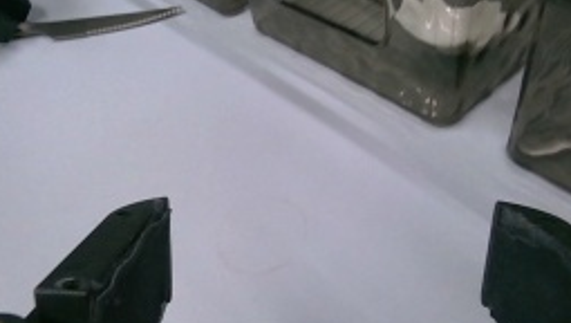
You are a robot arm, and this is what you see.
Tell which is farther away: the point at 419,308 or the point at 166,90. the point at 166,90
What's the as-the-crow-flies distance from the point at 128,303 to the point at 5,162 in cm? 24.0 cm
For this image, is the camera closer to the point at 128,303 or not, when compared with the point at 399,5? yes
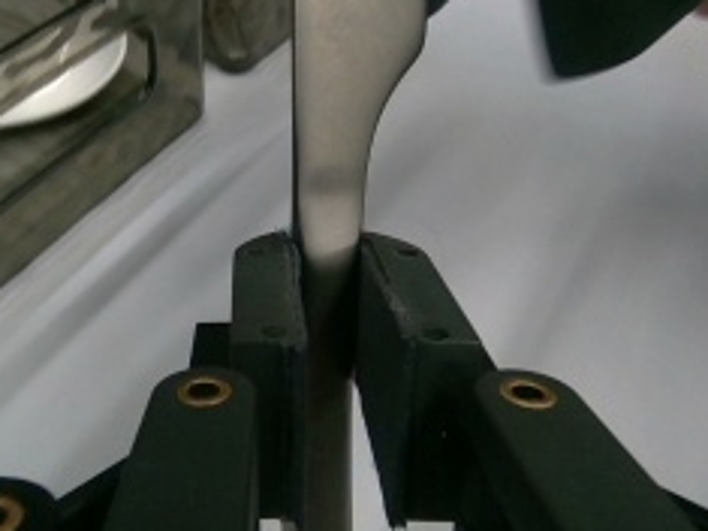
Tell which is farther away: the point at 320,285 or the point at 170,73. the point at 170,73
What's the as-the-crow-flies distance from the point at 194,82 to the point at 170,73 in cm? 1.7 cm
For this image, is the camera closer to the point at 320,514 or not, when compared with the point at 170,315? yes
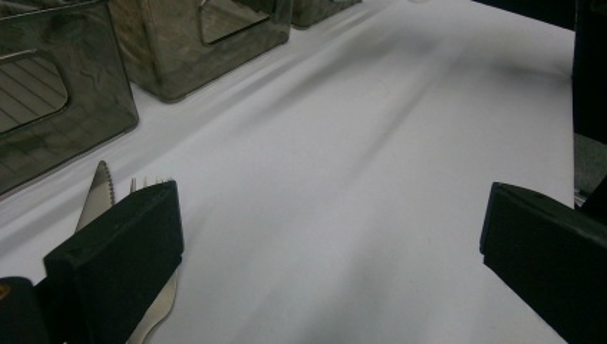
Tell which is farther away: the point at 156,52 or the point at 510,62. the point at 510,62
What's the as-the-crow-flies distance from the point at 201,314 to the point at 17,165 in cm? 11.6 cm
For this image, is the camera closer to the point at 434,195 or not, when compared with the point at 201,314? no
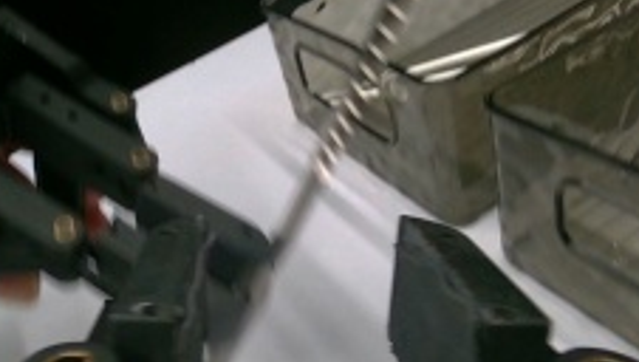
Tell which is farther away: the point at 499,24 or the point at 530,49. the point at 499,24
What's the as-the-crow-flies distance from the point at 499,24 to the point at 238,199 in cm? 20.9 cm
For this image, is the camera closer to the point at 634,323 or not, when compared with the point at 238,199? yes
